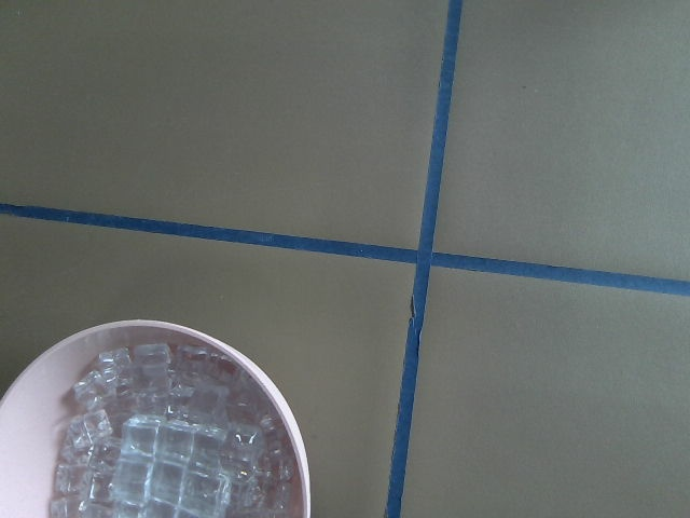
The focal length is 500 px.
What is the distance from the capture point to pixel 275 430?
318 mm

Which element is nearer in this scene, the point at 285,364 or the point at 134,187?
the point at 285,364

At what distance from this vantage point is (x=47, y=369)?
12.06 inches

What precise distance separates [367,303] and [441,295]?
0.180 feet

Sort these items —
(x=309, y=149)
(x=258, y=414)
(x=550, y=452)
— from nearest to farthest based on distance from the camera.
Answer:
1. (x=258, y=414)
2. (x=550, y=452)
3. (x=309, y=149)

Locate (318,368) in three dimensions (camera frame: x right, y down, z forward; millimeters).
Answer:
(-21, 82, 370)

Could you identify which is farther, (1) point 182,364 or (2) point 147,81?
(2) point 147,81

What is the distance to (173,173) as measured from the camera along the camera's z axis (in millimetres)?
401

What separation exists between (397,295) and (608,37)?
246mm

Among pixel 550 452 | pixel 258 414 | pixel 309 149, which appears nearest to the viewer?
pixel 258 414

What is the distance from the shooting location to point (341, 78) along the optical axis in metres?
0.39

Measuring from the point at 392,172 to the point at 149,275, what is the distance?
208mm

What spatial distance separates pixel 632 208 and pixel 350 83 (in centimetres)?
22.6

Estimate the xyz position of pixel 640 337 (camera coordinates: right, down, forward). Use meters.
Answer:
(0.204, 0.055, 0.345)

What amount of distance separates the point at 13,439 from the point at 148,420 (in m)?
0.08

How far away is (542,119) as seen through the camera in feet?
1.21

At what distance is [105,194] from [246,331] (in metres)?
0.16

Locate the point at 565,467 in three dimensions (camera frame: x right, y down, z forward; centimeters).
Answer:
(15.1, 14.5, 34.3)

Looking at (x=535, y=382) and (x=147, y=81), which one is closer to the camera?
(x=535, y=382)

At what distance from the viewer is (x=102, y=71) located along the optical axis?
0.42 metres

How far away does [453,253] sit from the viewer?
14.42 inches

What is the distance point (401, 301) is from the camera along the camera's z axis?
1.205ft

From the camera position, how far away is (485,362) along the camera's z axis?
0.36 metres
